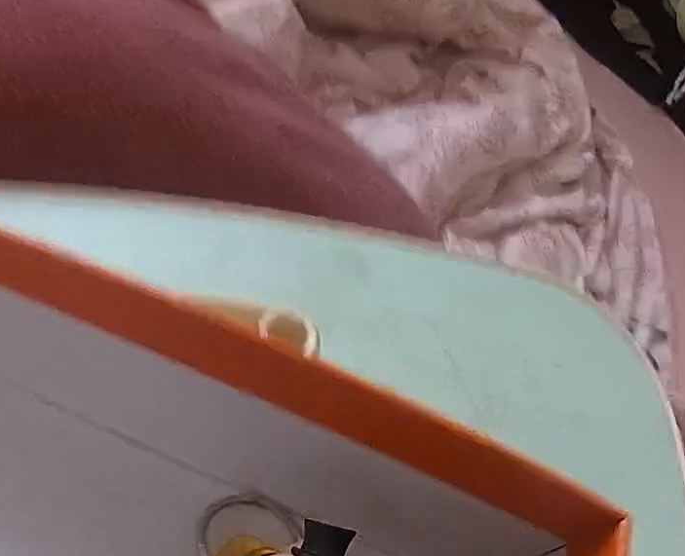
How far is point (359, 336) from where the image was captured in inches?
7.46

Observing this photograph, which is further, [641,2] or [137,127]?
[641,2]

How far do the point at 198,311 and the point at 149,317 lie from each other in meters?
0.01

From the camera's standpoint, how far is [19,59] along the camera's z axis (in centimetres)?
19.4

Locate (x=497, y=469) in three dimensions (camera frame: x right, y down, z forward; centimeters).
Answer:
(2.9, 3.4, 10.4)

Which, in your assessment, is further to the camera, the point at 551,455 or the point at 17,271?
the point at 551,455

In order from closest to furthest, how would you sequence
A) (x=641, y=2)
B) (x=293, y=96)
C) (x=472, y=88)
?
1. (x=293, y=96)
2. (x=472, y=88)
3. (x=641, y=2)

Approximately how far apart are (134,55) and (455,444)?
7.44 inches

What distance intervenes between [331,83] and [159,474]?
39.8cm

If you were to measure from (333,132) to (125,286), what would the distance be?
0.17m

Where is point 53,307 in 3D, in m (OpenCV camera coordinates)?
(-0.057, 0.004, 0.111)

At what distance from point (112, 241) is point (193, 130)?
0.05m

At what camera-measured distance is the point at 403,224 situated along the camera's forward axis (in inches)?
10.17

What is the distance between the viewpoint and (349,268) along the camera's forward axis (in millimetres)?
206

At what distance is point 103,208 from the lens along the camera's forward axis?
0.633 ft

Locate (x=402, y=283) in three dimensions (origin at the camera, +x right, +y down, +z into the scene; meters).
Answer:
(0.021, 0.002, 0.209)

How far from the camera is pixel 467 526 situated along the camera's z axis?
120mm

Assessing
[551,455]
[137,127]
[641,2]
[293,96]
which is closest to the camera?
[551,455]

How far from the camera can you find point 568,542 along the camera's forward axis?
4.34 inches

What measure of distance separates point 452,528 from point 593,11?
935 millimetres

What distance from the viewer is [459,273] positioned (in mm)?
221

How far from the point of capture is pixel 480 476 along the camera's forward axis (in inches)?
4.17

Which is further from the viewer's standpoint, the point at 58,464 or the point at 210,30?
the point at 210,30
